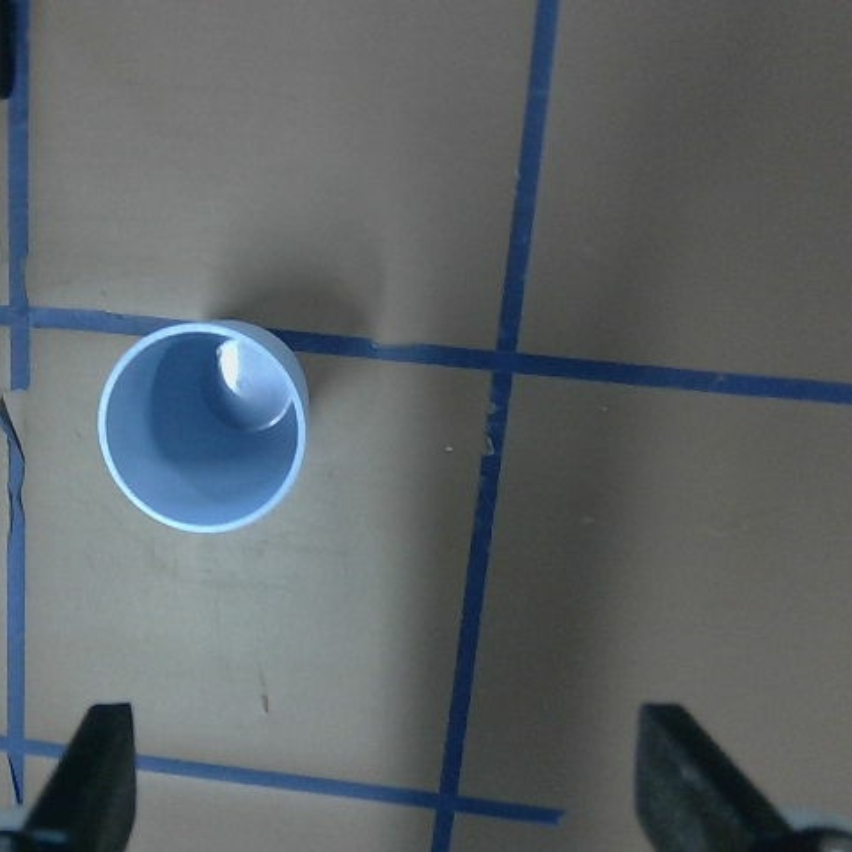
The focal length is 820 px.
Prompt: How far across, left or right, is the blue cup from the jaws? Tell me briefly.
Response: Something like 7.1 cm left.

Prompt: Question for the scene: gripper goes 34 cm ahead in its facing direction — is the blue cup still beyond it? Yes or no?
Response: no

Prompt: State the up/down offset of the blue cup from the gripper's pointing line in the tool frame. Answer in a sentence.
Response: The blue cup is 3.7 cm up.

